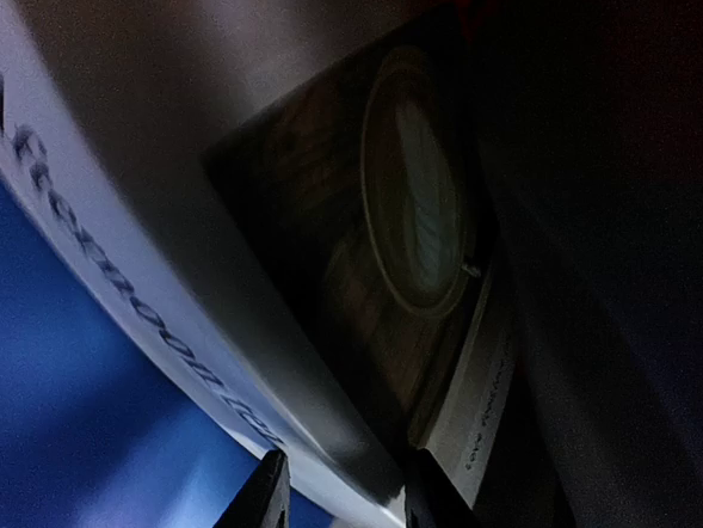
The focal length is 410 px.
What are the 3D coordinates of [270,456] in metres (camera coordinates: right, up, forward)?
(-0.019, -0.044, 0.085)

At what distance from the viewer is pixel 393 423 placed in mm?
92

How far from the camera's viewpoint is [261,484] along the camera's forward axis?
0.07 m

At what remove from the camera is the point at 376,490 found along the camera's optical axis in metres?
0.09

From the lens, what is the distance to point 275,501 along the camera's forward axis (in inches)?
2.94

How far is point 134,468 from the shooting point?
0.10 meters

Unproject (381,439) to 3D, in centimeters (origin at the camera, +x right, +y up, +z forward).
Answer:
(0.7, -4.1, 8.9)

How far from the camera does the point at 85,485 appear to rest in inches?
3.25

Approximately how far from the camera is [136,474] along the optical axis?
0.318 ft

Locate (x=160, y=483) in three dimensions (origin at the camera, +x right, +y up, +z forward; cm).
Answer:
(-5.8, -6.7, 10.3)

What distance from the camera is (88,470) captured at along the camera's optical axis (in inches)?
3.32

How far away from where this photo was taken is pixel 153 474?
0.10 metres
